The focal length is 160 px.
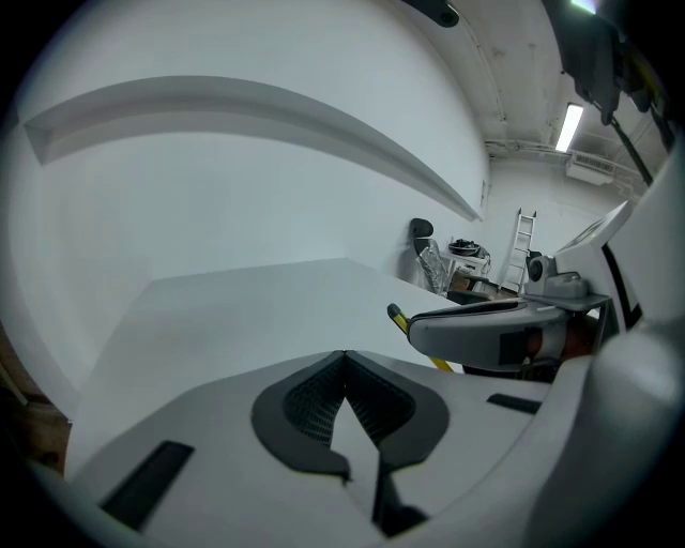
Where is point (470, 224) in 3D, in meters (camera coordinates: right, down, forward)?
(2.425, -0.914, 2.508)

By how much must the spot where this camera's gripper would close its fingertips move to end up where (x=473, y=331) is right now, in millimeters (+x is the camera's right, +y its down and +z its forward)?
(70, -19, -33)

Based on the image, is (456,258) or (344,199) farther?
(456,258)

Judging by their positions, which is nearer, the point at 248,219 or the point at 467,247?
the point at 248,219

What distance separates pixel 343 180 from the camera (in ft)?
2.66

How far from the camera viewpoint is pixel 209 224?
0.51 meters

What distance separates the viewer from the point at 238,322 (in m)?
0.33

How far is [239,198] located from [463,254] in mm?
2134

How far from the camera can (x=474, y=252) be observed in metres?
1.62

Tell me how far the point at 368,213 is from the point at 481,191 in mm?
2941

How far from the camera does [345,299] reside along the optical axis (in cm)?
49.6

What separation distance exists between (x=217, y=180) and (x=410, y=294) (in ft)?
2.80

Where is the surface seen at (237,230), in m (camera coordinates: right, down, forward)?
(-0.432, -0.174, 0.589)

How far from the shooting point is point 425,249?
1252 millimetres

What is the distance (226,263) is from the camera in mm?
599

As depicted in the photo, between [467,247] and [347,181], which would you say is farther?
[467,247]

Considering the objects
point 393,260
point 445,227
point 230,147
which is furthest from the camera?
point 445,227

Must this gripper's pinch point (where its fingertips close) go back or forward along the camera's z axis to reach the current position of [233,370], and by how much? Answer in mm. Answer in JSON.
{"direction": "forward", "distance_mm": 105}

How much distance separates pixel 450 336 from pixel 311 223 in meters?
0.79

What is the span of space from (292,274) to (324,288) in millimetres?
177

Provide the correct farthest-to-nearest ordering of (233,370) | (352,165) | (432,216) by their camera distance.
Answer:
(432,216) > (352,165) > (233,370)

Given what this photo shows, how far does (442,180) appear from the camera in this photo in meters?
1.22

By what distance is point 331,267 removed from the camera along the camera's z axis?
0.79 metres

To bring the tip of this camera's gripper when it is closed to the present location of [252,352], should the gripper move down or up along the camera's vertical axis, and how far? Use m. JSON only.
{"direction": "down", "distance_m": 0.096}

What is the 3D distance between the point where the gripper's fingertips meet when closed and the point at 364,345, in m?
0.23

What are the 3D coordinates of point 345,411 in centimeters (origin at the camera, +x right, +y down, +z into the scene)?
(0.5, 19.3, 18.3)

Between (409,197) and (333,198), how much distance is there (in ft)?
2.45
